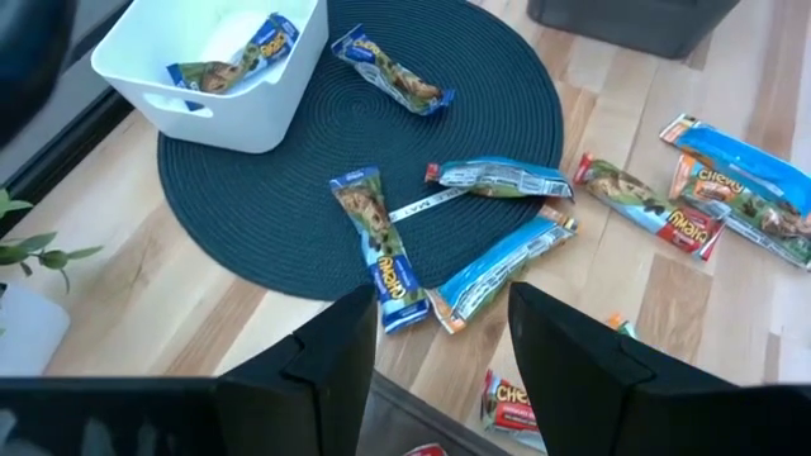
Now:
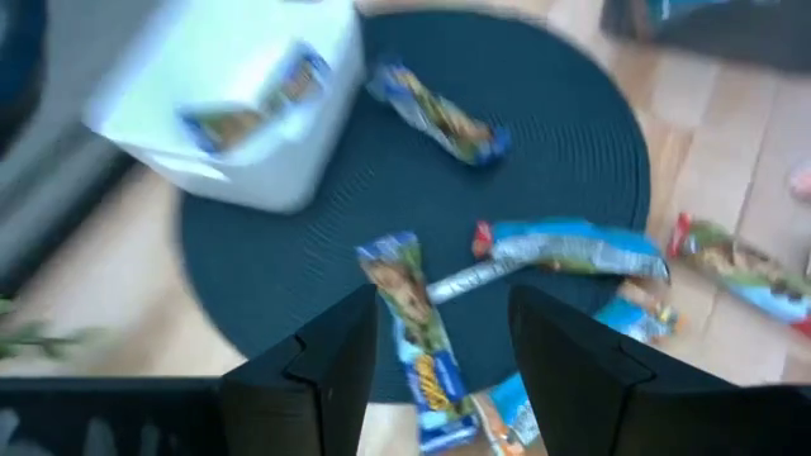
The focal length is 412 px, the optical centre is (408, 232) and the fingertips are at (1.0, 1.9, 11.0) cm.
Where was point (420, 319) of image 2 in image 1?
[383, 231]
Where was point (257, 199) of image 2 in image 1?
[236, 137]
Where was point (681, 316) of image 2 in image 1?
[581, 224]
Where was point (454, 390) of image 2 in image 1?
[410, 283]
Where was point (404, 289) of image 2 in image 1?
[369, 208]
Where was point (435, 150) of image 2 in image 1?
[391, 103]
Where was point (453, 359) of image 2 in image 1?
[408, 261]
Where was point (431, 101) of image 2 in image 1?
[389, 65]
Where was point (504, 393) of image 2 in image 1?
[450, 284]
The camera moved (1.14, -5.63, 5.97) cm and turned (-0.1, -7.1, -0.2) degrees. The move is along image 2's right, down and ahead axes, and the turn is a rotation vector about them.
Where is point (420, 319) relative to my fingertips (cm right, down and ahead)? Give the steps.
Match in image 1: (383, 231)
Lens distortion: small
With the camera's turn undone = (383, 231) rotated by (0.1, 7.1, 0.2) degrees = (434, 230)
Shift in y = 230 − 319 = -89 px
Pixels from centre = 230 − 232 = -2 px
Depth = (focal length × move down − pixels from centre × move ahead) ÷ shift = (412 × (-5.63) − (-2) × 5.97) ÷ (-89) = (-2319.56 − (-11.94)) ÷ (-89) = -2307.62 ÷ (-89) = 25.9 cm
Right of the camera = (x − centre x) × depth ÷ focal length = (420 − 408) × 25.9 ÷ 412 = 0.8 cm
Down from the camera = (y − centre y) × depth ÷ focal length = (319 − 232) × 25.9 ÷ 412 = 5.5 cm
From the fingertips = (right, down, depth) − fingertips = (0.8, 5.5, 25.9) − (1.0, 1.9, 11.0) = (-0.2, 3.6, 14.9) cm
Would closing now pinch that exact spot? no
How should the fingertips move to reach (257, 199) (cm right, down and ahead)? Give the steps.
Match in image 1: (236, 137)
Lens distortion: small
With the camera's turn undone = (236, 137) rotated by (0.1, 7.1, 0.2) degrees = (294, 140)
Shift in y = 140 − 199 = -59 px
Pixels from centre = 140 − 232 = -92 px
Depth = (focal length × move down − pixels from centre × move ahead) ÷ shift = (412 × (-5.63) − (-92) × 5.97) ÷ (-59) = (-2319.56 − (-549.24)) ÷ (-59) = -1770.32 ÷ (-59) = 30.0 cm
Right of the camera = (x − centre x) × depth ÷ focal length = (257 − 408) × 30.0 ÷ 412 = -11.0 cm
Down from the camera = (y − centre y) × depth ÷ focal length = (199 − 232) × 30.0 ÷ 412 = -2.4 cm
From the fingertips = (right, down, depth) − fingertips = (-11.0, -2.4, 30.0) − (1.0, 1.9, 11.0) = (-12.0, -4.3, 19.0) cm
Would closing now pinch that exact spot? no
